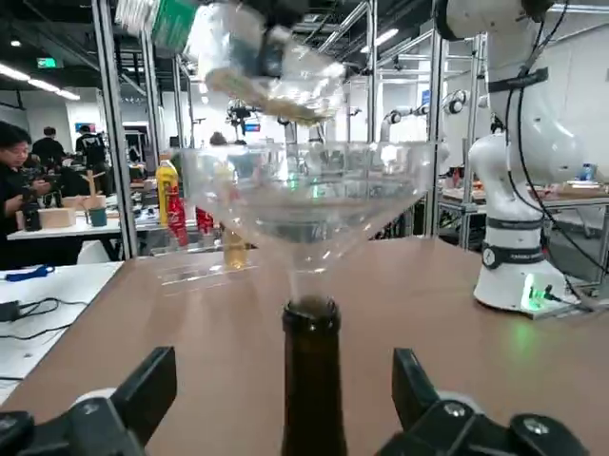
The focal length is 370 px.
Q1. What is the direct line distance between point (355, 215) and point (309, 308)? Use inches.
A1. about 2.2 in

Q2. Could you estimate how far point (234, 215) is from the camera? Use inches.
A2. about 6.0 in

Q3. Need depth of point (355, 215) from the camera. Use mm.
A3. about 150 mm

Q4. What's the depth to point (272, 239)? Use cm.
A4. about 15.7 cm

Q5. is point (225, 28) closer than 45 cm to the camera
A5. yep

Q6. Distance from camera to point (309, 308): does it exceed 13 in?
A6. nope

